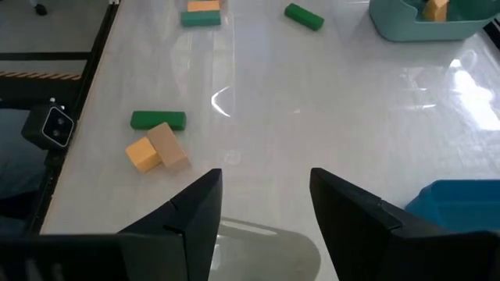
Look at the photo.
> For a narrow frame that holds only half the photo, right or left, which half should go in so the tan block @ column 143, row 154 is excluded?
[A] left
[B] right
[B] right
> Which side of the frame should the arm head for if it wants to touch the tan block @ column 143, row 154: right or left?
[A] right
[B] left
[B] left
